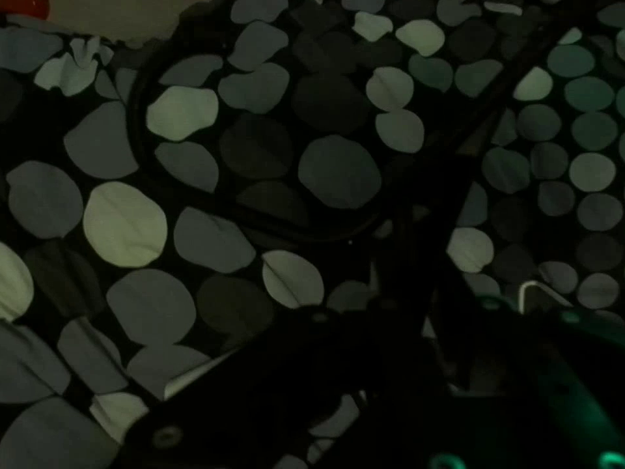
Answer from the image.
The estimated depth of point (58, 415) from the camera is 54.8 centimeters.
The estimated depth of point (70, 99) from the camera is 56.5 centimeters.
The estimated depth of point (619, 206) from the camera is 47.3 centimeters.
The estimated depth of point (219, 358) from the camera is 53.8 centimeters.
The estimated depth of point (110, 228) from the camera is 52.7 centimeters.
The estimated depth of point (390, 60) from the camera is 52.3 centimeters.
